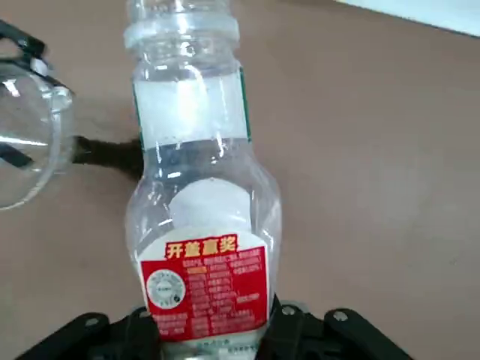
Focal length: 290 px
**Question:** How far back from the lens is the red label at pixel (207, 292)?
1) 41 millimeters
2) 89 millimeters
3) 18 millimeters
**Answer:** 2

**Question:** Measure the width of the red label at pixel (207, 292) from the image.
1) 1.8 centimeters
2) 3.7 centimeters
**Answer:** 2

